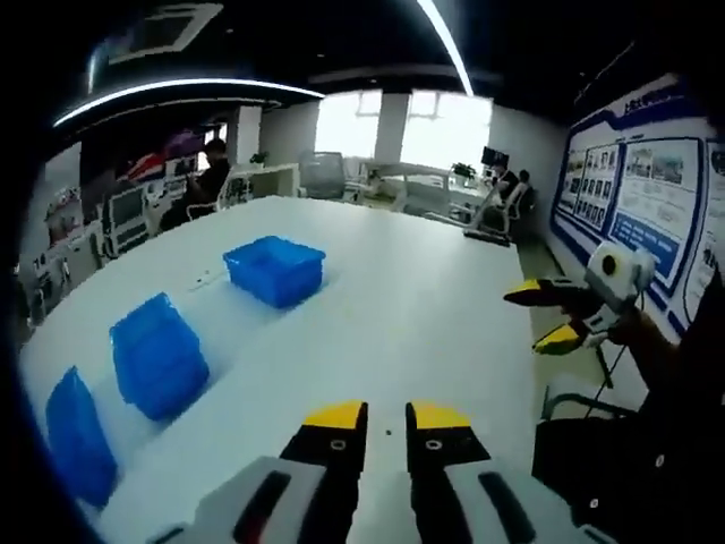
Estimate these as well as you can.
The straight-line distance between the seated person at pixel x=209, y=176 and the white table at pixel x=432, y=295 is 228 centimetres.
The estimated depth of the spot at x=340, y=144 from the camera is 445 centimetres.
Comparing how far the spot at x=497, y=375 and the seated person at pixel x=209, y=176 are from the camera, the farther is the seated person at pixel x=209, y=176.
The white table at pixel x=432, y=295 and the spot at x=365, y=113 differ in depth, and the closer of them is the white table at pixel x=432, y=295.
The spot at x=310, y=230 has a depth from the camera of 64 centimetres.
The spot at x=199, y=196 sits 153 centimetres from the camera.
